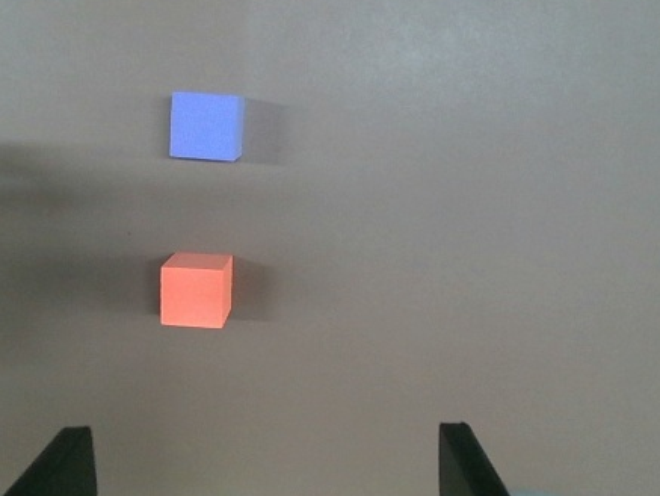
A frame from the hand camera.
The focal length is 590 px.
### Please tell me the depth of point (613, 58) as seen from the camera.
[A] 57cm
[B] 29cm
[C] 116cm
[A] 57cm

### Estimate how far from the lens point (130, 93) is.
[A] 36cm
[B] 58cm
[B] 58cm

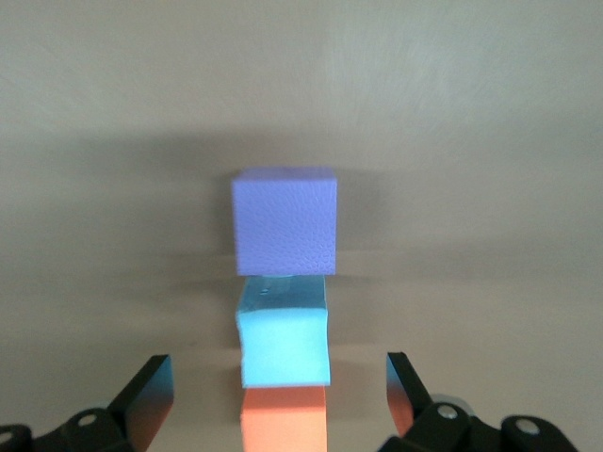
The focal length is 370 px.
### Please tell me the depth of point (393, 244) as seen from the camera.
[A] 111cm
[B] 28cm
[C] 14cm
[D] 56cm
[B] 28cm

### Estimate how far from the lens point (421, 292) is.
[A] 46cm
[B] 29cm
[C] 19cm
[D] 72cm
[B] 29cm

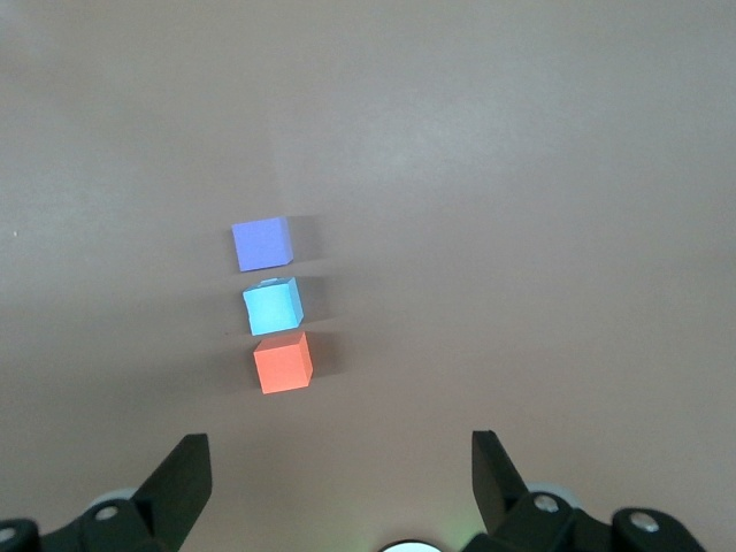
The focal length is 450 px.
### Please tell me the depth of point (651, 385) as seen from the camera.
[A] 114cm
[B] 196cm
[C] 67cm
[D] 337cm
[C] 67cm

### Estimate how far from the lens point (713, 489) is.
[A] 23cm
[B] 70cm
[C] 40cm
[B] 70cm

